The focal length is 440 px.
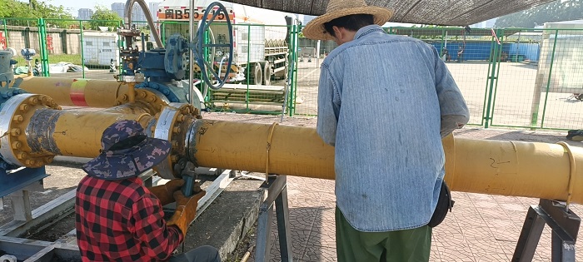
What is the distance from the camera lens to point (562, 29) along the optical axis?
344 inches

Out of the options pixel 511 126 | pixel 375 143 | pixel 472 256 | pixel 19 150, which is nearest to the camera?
pixel 375 143

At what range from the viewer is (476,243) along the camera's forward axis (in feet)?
12.6

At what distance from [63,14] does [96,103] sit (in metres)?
38.1

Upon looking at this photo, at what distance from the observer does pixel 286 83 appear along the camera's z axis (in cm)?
924

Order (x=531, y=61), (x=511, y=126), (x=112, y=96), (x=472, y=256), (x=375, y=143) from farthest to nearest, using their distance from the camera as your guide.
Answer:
(x=531, y=61) → (x=511, y=126) → (x=112, y=96) → (x=472, y=256) → (x=375, y=143)

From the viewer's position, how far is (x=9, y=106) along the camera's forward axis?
8.42ft

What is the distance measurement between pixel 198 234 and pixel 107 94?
177 cm

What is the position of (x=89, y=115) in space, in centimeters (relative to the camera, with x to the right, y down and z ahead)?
(-117, -9, 253)

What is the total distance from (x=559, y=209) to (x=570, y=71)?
26.5ft

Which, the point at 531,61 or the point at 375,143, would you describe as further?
the point at 531,61

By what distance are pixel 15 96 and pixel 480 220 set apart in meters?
4.09

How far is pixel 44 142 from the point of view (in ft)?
8.31

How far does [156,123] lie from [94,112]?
48 cm

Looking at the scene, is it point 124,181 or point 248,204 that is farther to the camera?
point 248,204

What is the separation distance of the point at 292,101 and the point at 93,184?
8.04 metres

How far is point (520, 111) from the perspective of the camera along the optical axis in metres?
11.9

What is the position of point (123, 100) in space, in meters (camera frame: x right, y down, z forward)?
(-1.29, -0.24, 3.36)

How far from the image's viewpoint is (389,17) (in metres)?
2.14

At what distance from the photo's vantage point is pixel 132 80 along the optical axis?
3215 mm

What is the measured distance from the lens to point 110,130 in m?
1.94

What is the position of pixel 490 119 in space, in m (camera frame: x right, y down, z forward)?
(4.06, -0.24, 8.91)
